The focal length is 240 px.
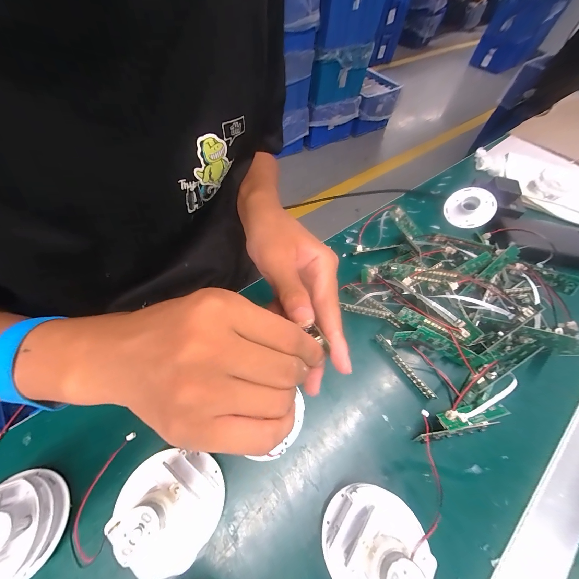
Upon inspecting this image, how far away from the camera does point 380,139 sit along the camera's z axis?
6.266ft

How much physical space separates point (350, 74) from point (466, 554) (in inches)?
78.46

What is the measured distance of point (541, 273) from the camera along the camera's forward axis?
11.98 inches

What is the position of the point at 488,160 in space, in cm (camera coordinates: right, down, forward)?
(40.3, -26.2, 49.3)

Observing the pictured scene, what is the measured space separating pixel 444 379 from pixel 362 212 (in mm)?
1326

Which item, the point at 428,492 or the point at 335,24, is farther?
the point at 335,24

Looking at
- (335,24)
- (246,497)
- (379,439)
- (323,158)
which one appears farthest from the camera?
(323,158)

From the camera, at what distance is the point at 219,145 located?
22.3cm

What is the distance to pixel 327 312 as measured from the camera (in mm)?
162

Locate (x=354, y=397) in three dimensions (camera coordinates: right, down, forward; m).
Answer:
(0.069, 0.116, 0.262)

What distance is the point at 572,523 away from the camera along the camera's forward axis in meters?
0.21

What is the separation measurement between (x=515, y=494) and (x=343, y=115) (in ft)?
6.40

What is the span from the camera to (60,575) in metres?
0.18

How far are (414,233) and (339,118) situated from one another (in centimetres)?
161.4

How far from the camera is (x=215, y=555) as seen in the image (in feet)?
0.63

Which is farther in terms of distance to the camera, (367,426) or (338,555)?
(367,426)

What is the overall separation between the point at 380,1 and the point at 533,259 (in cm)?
150.5

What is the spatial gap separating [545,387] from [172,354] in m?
0.37

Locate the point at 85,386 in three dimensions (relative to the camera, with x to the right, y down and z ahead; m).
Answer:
(-0.115, 0.055, 0.138)

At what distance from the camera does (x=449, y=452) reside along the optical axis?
23.4cm

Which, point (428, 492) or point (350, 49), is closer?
point (428, 492)

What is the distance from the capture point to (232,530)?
0.20 meters

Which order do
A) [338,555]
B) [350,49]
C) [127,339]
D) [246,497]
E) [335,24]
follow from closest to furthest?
[127,339] < [338,555] < [246,497] < [335,24] < [350,49]
